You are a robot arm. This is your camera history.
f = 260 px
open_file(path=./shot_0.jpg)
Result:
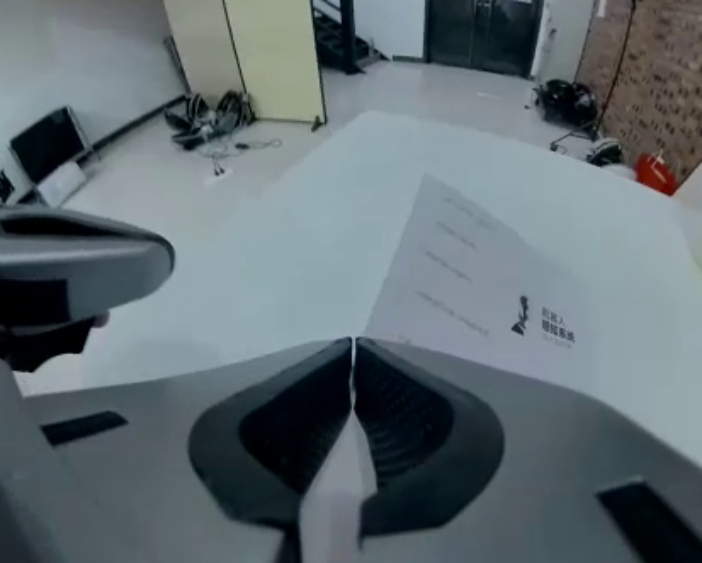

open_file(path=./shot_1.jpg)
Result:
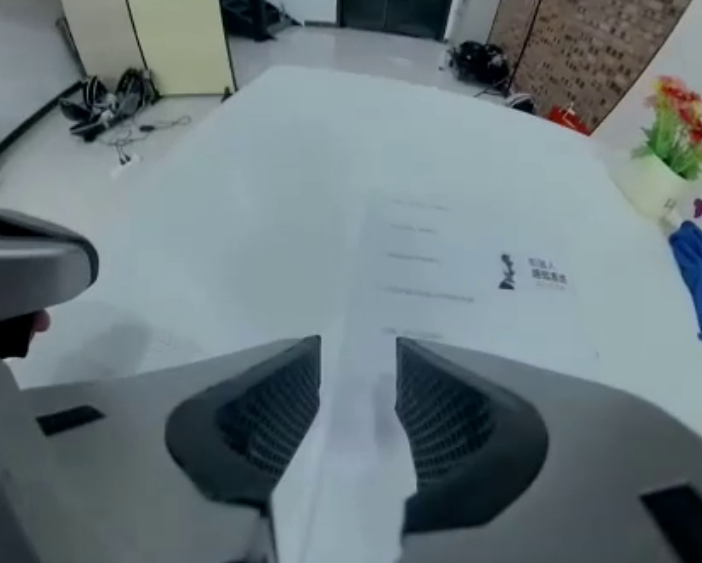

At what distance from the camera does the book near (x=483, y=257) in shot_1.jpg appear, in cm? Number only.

19

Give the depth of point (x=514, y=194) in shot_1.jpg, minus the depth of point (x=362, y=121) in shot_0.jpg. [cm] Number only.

-19

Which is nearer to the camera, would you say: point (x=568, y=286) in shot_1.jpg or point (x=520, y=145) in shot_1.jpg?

point (x=568, y=286) in shot_1.jpg

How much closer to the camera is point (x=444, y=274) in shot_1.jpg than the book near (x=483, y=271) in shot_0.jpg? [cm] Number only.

3

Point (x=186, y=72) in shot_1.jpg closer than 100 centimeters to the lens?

No

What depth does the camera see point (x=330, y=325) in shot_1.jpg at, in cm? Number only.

16

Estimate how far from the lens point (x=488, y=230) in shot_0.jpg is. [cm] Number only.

24

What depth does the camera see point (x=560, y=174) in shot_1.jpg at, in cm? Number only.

25

